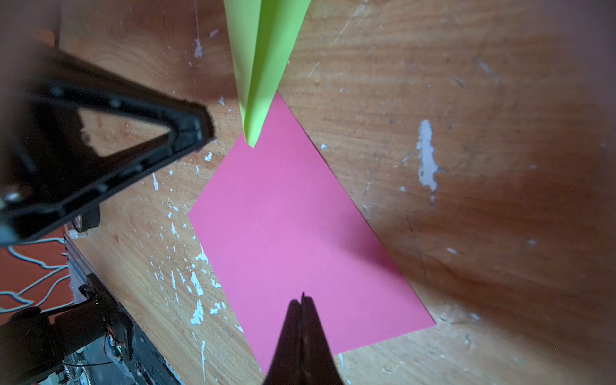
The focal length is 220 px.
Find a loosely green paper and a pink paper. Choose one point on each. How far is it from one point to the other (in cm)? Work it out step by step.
Loosely green paper: pixel (257, 63), depth ≈ 13.4 cm
Pink paper: pixel (287, 238), depth ≈ 14.2 cm
Gap in the image plane ≈ 10.4 cm
Depth gap = 14.2 - 13.4 = 0.8 cm
Total distance = √(gap in the image plane² + depth gap²) = √(10.4² + 0.8²) = 10.4 cm
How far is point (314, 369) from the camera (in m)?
0.060
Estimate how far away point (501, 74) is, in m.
0.077
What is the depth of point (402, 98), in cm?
9.6
